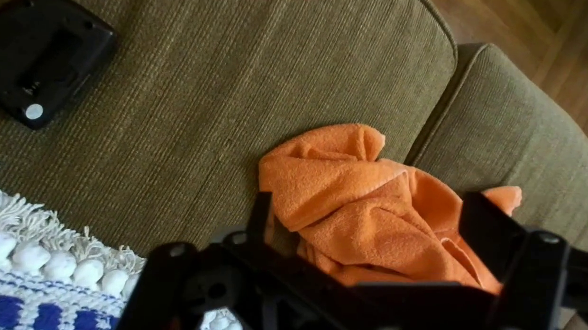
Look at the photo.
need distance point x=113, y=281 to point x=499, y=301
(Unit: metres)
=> 0.249 metres
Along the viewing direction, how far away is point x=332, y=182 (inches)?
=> 14.6 inches
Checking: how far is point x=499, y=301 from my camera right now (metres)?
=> 0.077 metres
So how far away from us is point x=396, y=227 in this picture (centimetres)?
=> 37.2 centimetres
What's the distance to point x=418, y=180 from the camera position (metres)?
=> 0.462 metres
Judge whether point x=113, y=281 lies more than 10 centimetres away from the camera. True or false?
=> true
